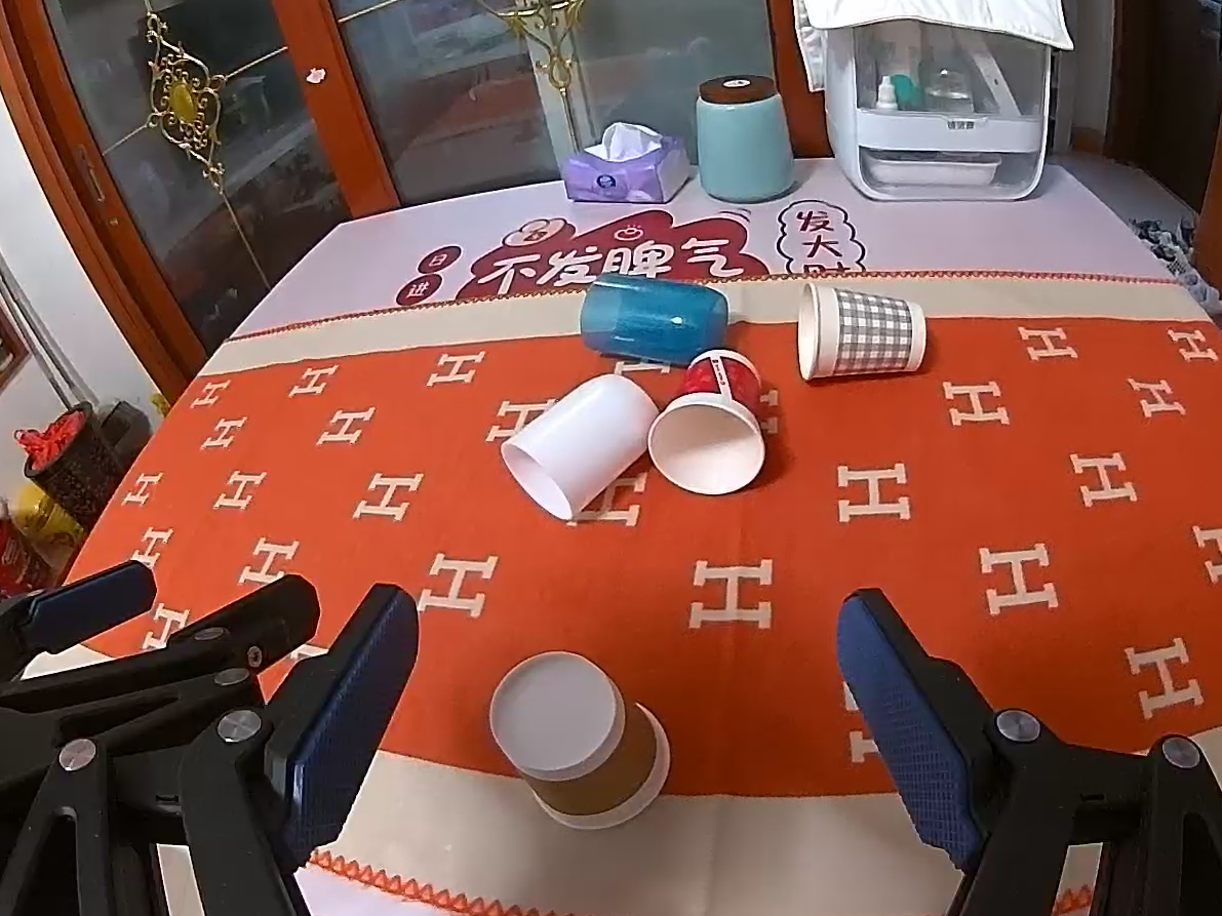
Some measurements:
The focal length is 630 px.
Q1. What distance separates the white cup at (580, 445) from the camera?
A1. 40.1 centimetres

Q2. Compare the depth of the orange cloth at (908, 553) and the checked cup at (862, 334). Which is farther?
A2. The checked cup

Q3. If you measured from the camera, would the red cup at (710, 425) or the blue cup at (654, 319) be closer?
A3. The red cup

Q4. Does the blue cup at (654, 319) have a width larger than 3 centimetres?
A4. Yes

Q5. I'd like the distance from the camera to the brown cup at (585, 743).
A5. 23.2 centimetres

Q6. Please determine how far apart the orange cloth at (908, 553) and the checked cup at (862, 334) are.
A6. 16.2 centimetres

